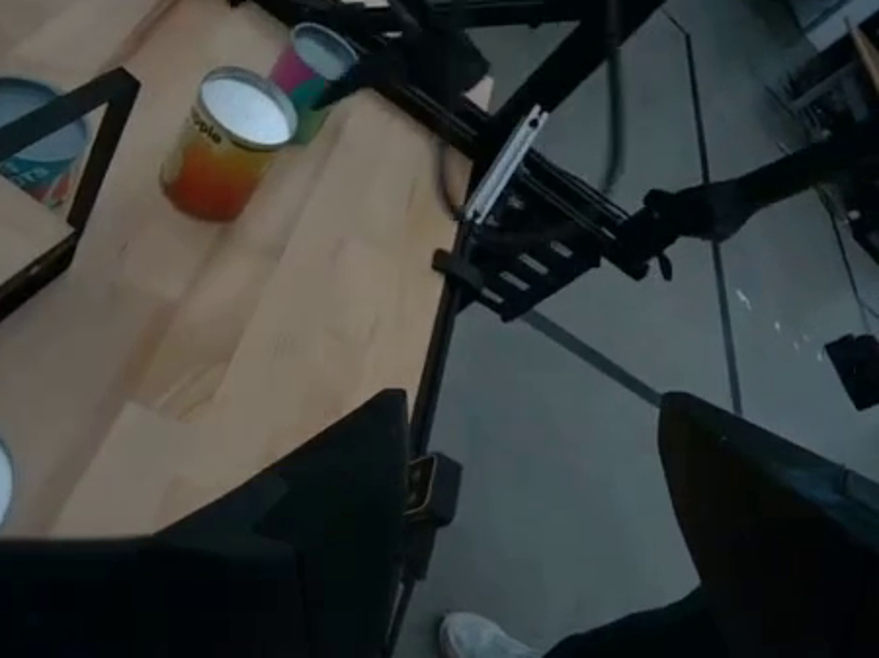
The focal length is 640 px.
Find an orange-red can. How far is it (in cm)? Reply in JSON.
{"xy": [243, 120], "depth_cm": 43.8}
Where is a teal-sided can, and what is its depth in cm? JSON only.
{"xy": [0, 98], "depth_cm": 37.9}
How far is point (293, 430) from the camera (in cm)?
45.9
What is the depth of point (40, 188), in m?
0.395
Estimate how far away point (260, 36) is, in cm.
62.5
